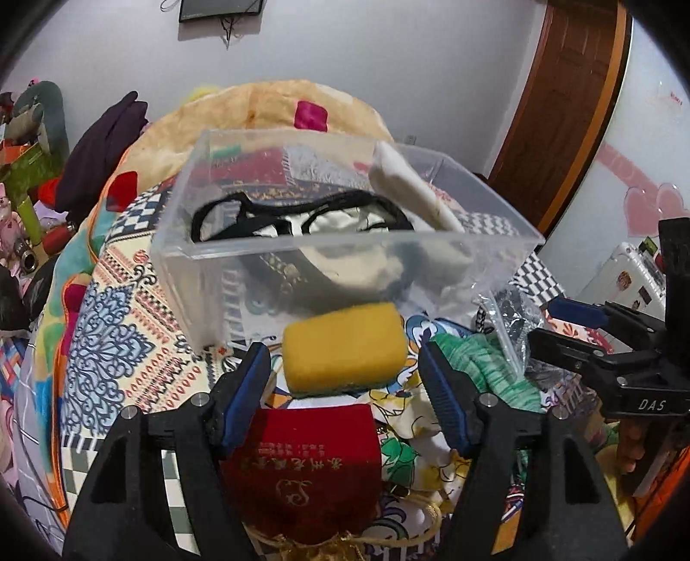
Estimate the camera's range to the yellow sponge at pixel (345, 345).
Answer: 0.122 metres
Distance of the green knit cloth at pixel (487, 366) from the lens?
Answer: 0.120 metres
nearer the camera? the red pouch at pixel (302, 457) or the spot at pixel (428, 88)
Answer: The red pouch at pixel (302, 457)
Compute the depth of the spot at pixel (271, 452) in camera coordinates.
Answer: 0.091 metres
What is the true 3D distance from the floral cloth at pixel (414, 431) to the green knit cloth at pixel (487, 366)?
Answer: 0.051 metres
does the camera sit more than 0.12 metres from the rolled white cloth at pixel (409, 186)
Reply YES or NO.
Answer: YES
